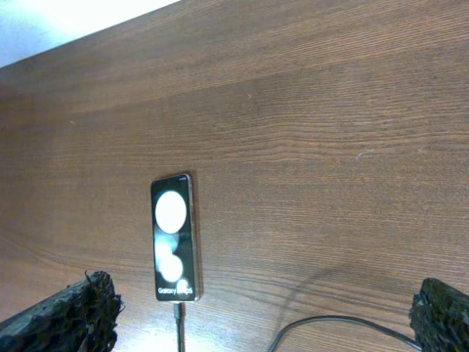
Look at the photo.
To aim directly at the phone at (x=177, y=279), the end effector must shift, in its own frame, down.
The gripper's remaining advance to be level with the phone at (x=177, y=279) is 24.6 cm.
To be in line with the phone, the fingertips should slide 12.1 cm to the left.
